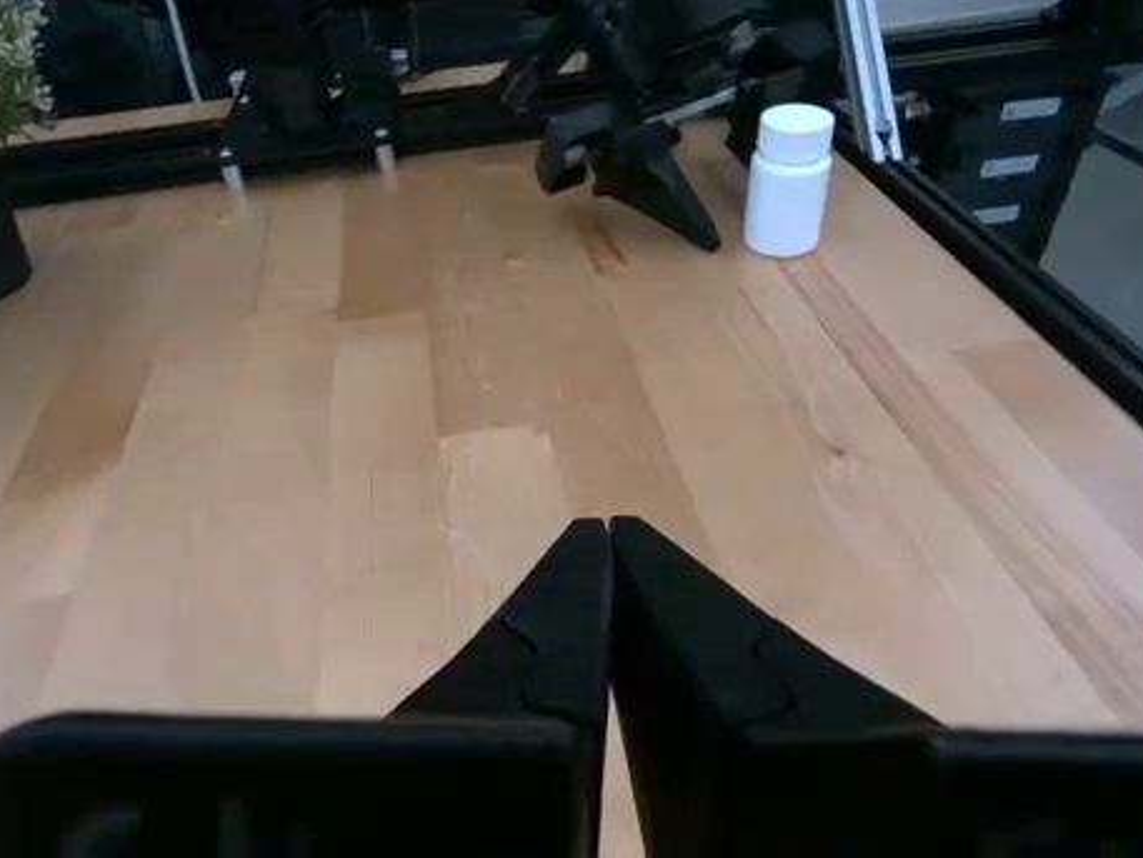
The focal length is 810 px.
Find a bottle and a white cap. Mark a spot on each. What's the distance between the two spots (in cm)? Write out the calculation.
Bottle: at (789, 181), depth ≈ 41.6 cm
White cap: at (794, 123), depth ≈ 40.7 cm
Gap across the image ≈ 2.7 cm
Depth gap = 41.6 - 40.7 = 0.9 cm
Distance = sqrt(gap across the image^2 + depth gap^2) = sqrt(2.7^2 + 0.9^2) = 2.8 cm
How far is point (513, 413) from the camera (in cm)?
35.9
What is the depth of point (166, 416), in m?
0.377
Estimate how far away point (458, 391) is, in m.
0.374
